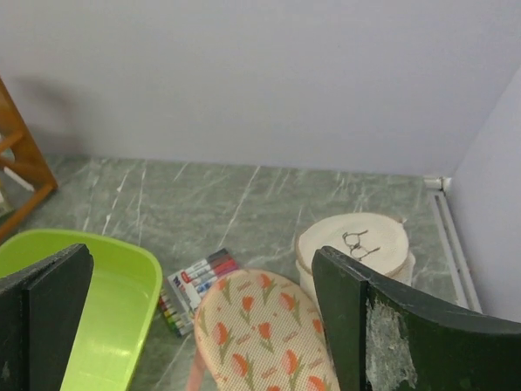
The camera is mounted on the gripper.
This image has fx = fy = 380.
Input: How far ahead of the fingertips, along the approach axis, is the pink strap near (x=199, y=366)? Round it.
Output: Approx. 4 in
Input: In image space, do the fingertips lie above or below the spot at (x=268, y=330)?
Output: Above
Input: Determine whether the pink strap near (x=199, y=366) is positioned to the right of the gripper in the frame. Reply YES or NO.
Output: NO
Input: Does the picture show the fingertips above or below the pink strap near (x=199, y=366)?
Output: Above
